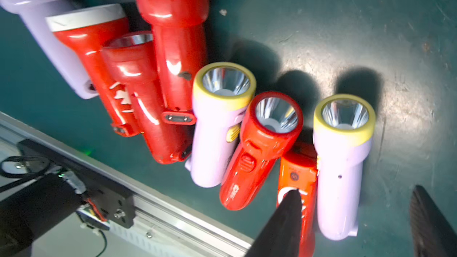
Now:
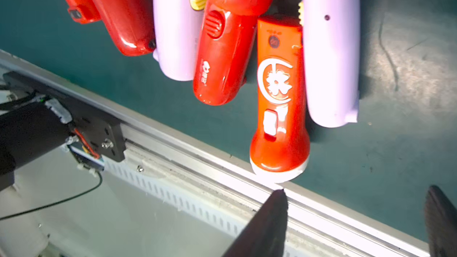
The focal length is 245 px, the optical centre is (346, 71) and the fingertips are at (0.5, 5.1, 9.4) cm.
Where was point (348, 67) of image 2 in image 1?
[352, 204]
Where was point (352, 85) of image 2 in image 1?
[354, 214]
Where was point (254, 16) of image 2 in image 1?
[278, 157]
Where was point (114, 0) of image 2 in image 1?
[158, 127]
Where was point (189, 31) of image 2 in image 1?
[222, 156]
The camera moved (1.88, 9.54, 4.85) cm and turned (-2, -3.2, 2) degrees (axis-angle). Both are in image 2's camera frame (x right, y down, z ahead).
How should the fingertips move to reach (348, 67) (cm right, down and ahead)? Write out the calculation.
Same point in image 1: (352, 204)
Lens distortion: small, but non-square pixels can throw off triangulation
Depth ≈ 15.7 cm
Right of the camera = (x − centre x) × depth ÷ focal length = (348 − 346) × 15.7 ÷ 245 = 0.1 cm
Down from the camera = (y − centre y) × depth ÷ focal length = (67 − 71) × 15.7 ÷ 245 = -0.3 cm
Offset = (right, down, depth) − fingertips = (0.1, -0.3, 15.7) − (0.5, 5.1, 9.4) = (-0.4, -5.4, 6.3) cm
Is that point where the fingertips would close? no
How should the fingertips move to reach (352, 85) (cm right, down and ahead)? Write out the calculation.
Same point in image 1: (354, 214)
Lens distortion: small, but non-square pixels can throw off triangulation
Depth ≈ 16.5 cm
Right of the camera = (x − centre x) × depth ÷ focal length = (352 − 346) × 16.5 ÷ 245 = 0.4 cm
Down from the camera = (y − centre y) × depth ÷ focal length = (85 − 71) × 16.5 ÷ 245 = 0.9 cm
Offset = (right, down, depth) − fingertips = (0.4, 0.9, 16.5) − (0.5, 5.1, 9.4) = (-0.1, -4.2, 7.1) cm
Is that point where the fingertips would close? no
